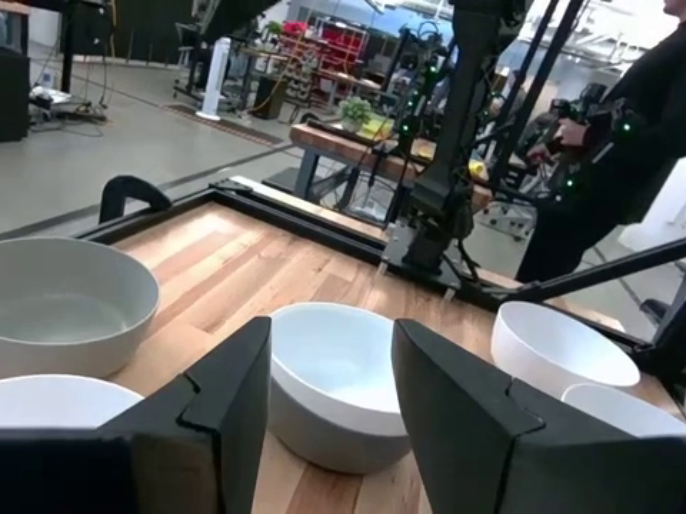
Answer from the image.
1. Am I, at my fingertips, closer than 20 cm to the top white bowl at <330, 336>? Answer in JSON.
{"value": false}
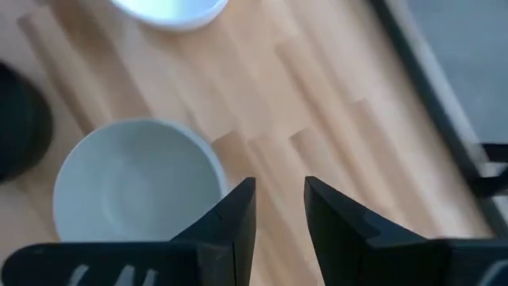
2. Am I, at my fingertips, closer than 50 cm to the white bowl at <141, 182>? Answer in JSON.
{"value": true}
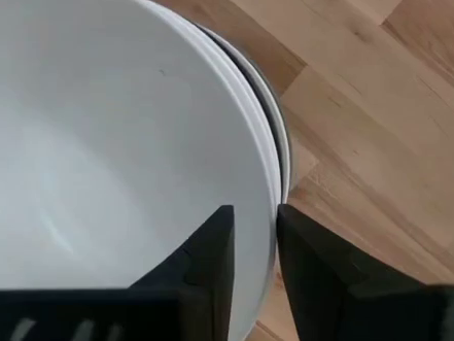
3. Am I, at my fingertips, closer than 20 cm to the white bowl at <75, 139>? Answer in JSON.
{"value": true}
